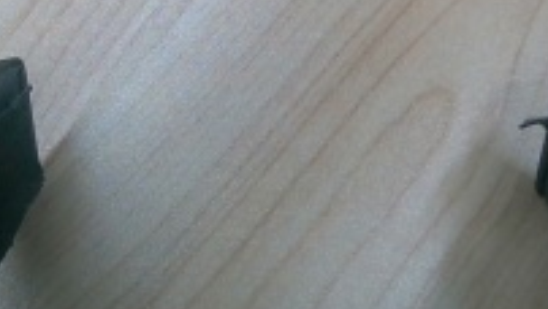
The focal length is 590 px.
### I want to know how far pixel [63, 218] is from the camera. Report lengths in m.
0.096 m

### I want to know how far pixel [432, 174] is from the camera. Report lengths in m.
0.102 m

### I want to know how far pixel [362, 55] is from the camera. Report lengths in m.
0.108 m

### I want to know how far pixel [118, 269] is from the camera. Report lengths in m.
0.094 m

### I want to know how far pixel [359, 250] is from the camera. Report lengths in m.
0.097 m

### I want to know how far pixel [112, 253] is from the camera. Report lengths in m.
0.095 m

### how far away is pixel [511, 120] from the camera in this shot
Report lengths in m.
0.106 m

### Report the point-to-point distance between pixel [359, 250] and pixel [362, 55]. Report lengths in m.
0.035 m

